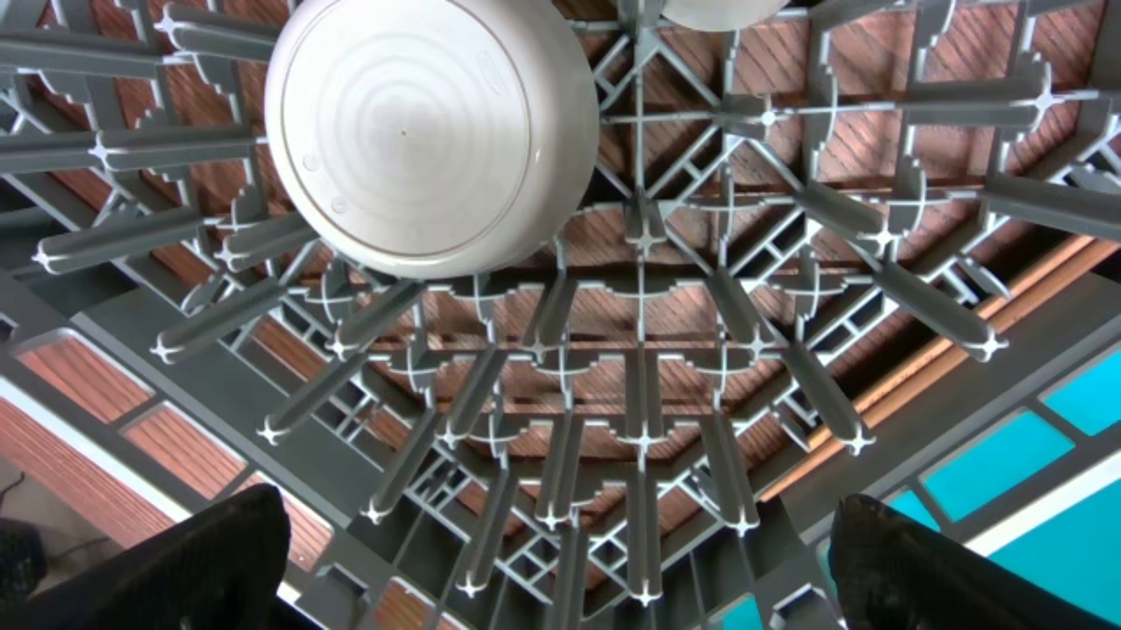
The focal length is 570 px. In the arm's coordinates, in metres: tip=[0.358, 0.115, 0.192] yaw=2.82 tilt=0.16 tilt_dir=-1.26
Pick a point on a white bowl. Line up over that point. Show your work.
White bowl: at (433, 107)
Spot straight below the gripper: (598, 260)
Offset right in the picture ≈ -0.050 m
Offset up in the picture ≈ 0.067 m
Picture right, in the arm's axes = (cos(yaw), sin(yaw)) = (cos(2.82), sin(2.82)) = (-0.949, 0.316)
Picture up, in the arm's axes = (-sin(yaw), cos(yaw)) = (-0.316, -0.949)
Move = offset right × picture right + offset up × picture up = -0.050 × (-0.949, 0.316) + 0.067 × (-0.316, -0.949) = (0.026, -0.079) m
Goal = tip + move = (0.358, 0.115) + (0.026, -0.079) = (0.384, 0.036) m
Length of the move = √(0.026² + (-0.079)²) = 0.083 m
Lined up already (within 0.02 m)? 0.083 ≥ 0.02, so no
